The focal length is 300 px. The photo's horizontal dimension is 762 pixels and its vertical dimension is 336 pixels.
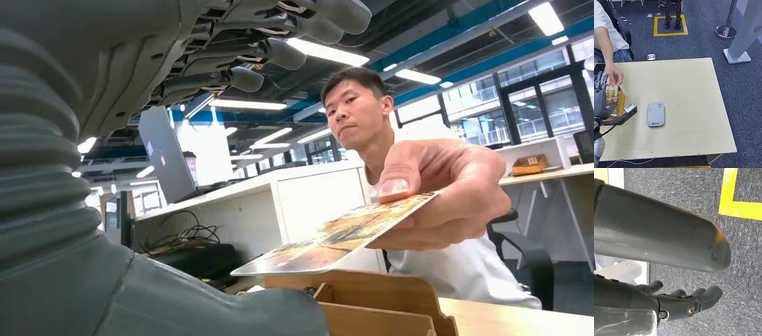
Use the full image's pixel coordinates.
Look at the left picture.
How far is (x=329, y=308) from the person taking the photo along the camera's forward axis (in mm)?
203

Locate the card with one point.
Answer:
(336, 235)
